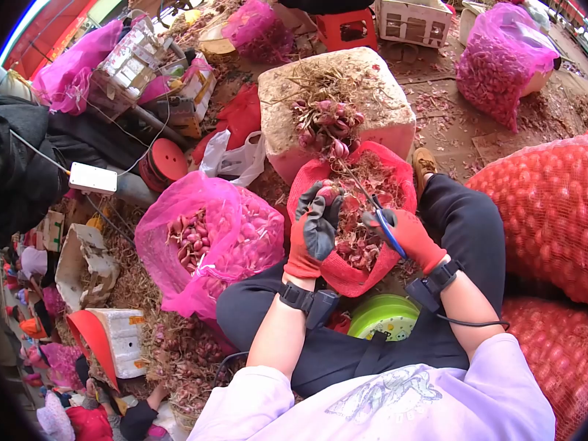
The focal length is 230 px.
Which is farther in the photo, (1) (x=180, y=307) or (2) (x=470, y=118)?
(2) (x=470, y=118)

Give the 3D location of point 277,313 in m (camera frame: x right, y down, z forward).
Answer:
(-0.029, 0.153, 0.348)

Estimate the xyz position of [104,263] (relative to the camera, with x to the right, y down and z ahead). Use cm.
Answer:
(-124.8, 28.7, 106.4)

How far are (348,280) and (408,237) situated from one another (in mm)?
236

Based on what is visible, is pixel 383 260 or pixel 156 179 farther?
pixel 156 179

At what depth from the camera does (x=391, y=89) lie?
555 mm

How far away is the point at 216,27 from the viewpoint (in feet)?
4.383

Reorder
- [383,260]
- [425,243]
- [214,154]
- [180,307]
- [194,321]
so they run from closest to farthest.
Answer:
[425,243] → [180,307] → [383,260] → [194,321] → [214,154]

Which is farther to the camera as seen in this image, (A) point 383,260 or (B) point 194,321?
(B) point 194,321

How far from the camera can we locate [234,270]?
0.519m

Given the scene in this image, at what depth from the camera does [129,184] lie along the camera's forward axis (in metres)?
0.854

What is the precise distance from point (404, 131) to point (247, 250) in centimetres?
55.3

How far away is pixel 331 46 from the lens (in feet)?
3.293

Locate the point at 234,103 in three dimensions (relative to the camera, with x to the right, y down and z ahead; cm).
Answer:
(-34.3, -65.3, 111.6)

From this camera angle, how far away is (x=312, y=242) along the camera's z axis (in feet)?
1.191

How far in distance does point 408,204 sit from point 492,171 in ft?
1.127

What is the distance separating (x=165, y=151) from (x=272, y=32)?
956mm

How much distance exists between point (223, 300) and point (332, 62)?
31.13 inches

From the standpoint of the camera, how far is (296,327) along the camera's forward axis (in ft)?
1.129

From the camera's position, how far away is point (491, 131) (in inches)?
29.45

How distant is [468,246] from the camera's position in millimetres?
314

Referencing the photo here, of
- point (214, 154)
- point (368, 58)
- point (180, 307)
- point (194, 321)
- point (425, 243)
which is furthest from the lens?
point (214, 154)

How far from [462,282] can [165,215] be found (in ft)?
2.196
